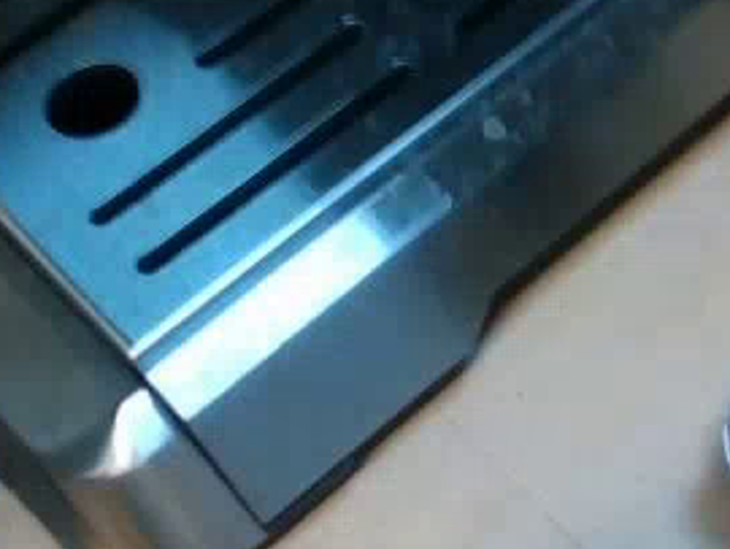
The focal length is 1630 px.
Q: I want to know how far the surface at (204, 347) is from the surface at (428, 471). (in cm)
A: 6.4 centimeters or so.
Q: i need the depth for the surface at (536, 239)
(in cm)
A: Somewhere near 33.0 centimeters.
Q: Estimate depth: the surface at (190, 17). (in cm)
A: It's about 34.1 centimeters away.
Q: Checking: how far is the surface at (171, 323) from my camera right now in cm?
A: It's roughly 30.4 centimeters from the lens.
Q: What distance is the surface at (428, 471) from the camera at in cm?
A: Its depth is about 34.1 centimeters.
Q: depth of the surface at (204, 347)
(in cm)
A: Maybe 30.2 centimeters.
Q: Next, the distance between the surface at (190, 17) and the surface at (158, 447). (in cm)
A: My estimate is 9.3 centimeters.
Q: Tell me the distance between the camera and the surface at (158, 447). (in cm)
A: Estimated at 29.9 centimeters.
